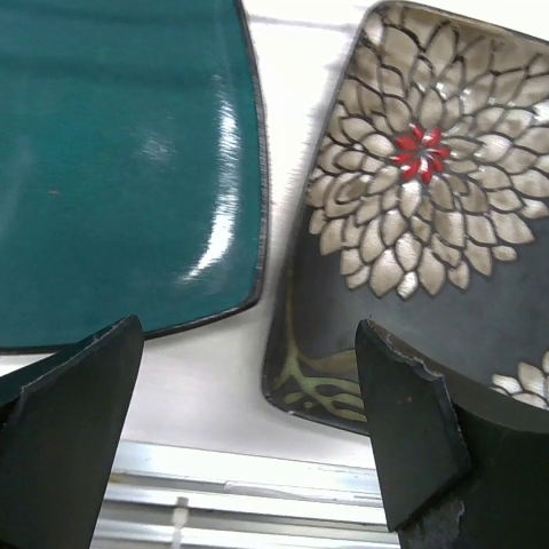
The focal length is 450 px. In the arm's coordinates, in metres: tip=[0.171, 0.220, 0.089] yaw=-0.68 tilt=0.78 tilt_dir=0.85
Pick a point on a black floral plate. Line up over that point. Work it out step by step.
Black floral plate: at (466, 223)
Spot straight below the gripper: (248, 304)
Offset right in the image ≈ 0.108 m
Offset up in the image ≈ 0.038 m
Image right, in the arm's axes = (cos(yaw), sin(yaw)) = (cos(-0.68), sin(-0.68)) = (0.778, -0.629)
Image up, in the arm's axes = (-sin(yaw), cos(yaw)) = (0.629, 0.778)
Move = offset right · image right + offset up · image up = 0.108 · (0.778, -0.629) + 0.038 · (0.629, 0.778) = (0.108, -0.038) m
New position = tip + move = (0.171, 0.220) + (0.108, -0.038) = (0.279, 0.182) m
Distance to move = √(0.108² + (-0.038)²) = 0.114 m
Lined up before moving (within 0.02 m)? 0.114 ≥ 0.02, so no
